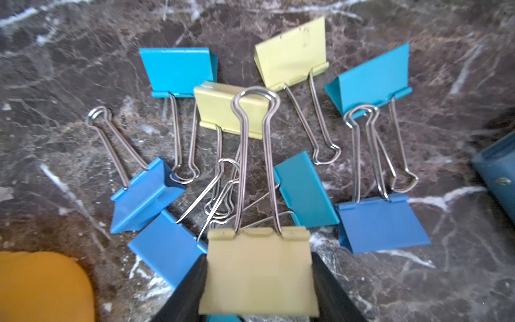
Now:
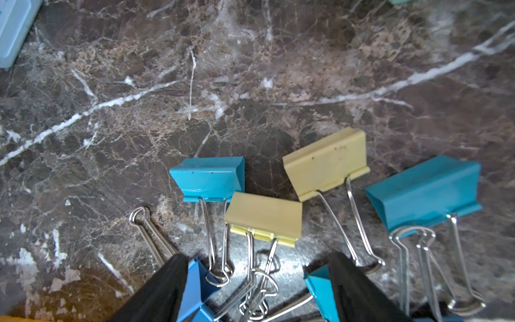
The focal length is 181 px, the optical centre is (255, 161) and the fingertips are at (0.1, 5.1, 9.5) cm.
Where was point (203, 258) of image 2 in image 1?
[168, 161]
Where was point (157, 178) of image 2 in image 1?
[123, 78]
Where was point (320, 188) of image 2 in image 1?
[287, 82]
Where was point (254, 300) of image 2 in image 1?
[220, 199]
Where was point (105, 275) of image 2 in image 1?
[48, 189]
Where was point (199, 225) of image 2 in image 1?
[166, 126]
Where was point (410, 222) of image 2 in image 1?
[360, 104]
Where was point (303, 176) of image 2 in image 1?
[272, 62]
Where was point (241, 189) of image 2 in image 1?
[213, 79]
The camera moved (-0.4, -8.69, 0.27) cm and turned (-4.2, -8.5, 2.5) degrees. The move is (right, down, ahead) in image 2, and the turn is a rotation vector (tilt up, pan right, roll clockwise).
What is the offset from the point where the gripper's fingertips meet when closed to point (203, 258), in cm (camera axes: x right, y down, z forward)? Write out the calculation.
Match in image 1: (168, 161)
Lens distortion: small
Corrected for the turn = (168, 161) rotated by (4.2, 8.5, -2.5) degrees = (199, 151)
Disparity in y = 151 - 258 = -107 px
Pixels from centre = 151 - 161 = -10 px
Depth = (focal length · move down - pixels from centre · move ahead) / disparity = (181 · (-8.69) - (-10) · 0.27) / (-107) = (-1572.89 - (-2.7)) / (-107) = -1570.19 / (-107) = 14.7 cm
Right of the camera ≈ -4.2 cm
Down from the camera ≈ 7.4 cm
Offset = (right, down, depth) - fingertips = (-4.2, 7.4, 14.7) - (0.1, 5.1, 9.5) = (-4.3, 2.3, 5.2) cm
Between the fingers? no
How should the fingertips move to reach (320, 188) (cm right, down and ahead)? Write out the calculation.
Match in image 1: (287, 82)
Lens distortion: small
Corrected for the turn = (287, 82) rotated by (4.2, 8.5, -2.5) degrees = (313, 60)
Disparity in y = 60 - 188 = -128 px
Pixels from centre = 60 - 161 = -101 px
Depth = (focal length · move down - pixels from centre · move ahead) / disparity = (181 · (-8.69) - (-101) · 0.27) / (-128) = (-1572.89 - (-27.27)) / (-128) = -1545.62 / (-128) = 12.1 cm
Right of the camera = (x - centre x) · depth / focal length = (320 - 255) · 12.1 / 181 = 4.3 cm
Down from the camera = (y - centre y) · depth / focal length = (188 - 161) · 12.1 / 181 = 1.8 cm
Offset = (right, down, depth) - fingertips = (4.3, 1.8, 12.1) - (0.1, 5.1, 9.5) = (4.2, -3.3, 2.6) cm
Between the fingers? no
